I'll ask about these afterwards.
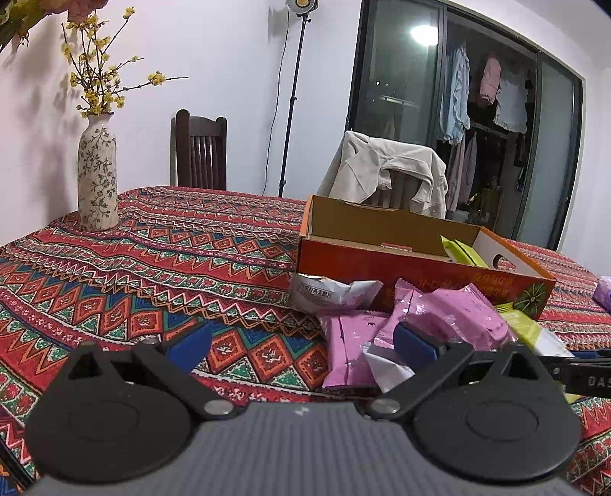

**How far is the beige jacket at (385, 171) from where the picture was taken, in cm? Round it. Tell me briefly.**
Depth: 118 cm.

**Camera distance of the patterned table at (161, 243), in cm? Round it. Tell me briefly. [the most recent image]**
Maybe 37 cm.

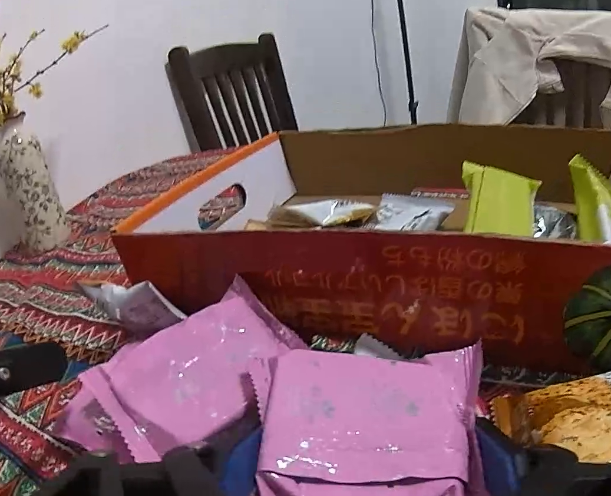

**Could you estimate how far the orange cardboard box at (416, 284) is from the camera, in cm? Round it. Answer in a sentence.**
Its depth is about 18 cm.

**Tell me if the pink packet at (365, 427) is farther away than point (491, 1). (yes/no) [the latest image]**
No

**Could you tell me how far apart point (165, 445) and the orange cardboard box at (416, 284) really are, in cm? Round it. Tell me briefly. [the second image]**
approx 12 cm

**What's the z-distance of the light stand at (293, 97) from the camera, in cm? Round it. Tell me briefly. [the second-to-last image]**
Depth: 163 cm.

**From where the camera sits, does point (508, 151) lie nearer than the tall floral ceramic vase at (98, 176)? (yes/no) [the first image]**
No

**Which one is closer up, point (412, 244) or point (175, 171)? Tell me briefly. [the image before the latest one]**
Looks like point (412, 244).

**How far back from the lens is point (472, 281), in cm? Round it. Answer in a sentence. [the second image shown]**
The camera is 17 cm from point (472, 281).

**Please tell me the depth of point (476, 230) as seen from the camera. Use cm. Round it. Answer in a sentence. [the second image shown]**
I'd say 20 cm.

